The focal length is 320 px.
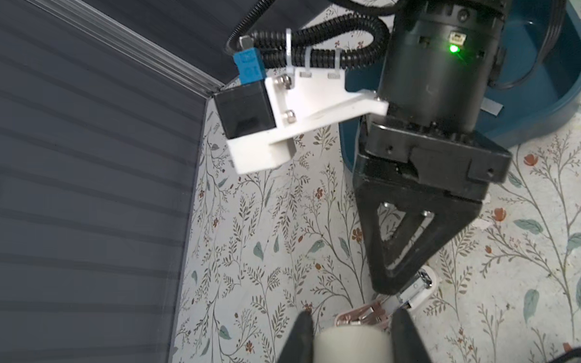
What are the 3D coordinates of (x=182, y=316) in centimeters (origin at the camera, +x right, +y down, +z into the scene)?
(-17.3, 21.0, 62.3)

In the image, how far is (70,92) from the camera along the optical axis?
2.177ft

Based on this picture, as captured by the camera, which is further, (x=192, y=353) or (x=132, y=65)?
(x=132, y=65)

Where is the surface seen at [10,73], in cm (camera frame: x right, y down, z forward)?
(-44.7, -17.2, 61.0)

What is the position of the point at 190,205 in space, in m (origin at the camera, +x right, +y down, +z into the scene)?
(-0.200, 0.042, 0.743)

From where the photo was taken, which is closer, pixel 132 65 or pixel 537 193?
pixel 537 193

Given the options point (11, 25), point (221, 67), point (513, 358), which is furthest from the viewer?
point (221, 67)

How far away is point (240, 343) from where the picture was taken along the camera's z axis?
0.50m

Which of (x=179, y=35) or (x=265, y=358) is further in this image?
(x=179, y=35)

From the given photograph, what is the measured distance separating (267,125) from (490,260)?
24.2cm

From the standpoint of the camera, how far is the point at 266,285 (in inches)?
19.30

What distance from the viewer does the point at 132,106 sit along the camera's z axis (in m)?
0.74

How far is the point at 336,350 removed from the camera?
0.263 feet

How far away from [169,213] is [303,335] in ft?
2.25

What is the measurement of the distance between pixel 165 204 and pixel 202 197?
84mm

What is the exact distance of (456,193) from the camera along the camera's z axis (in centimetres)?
14.2

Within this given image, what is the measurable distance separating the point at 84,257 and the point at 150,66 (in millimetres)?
401

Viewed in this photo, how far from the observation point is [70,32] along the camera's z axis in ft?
2.27

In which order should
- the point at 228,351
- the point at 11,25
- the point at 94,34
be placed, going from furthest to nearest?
1. the point at 94,34
2. the point at 11,25
3. the point at 228,351

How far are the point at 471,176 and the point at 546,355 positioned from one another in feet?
0.67

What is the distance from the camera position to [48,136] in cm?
62.1

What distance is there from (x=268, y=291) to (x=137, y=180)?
37.3cm

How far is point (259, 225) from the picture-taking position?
54.2 cm
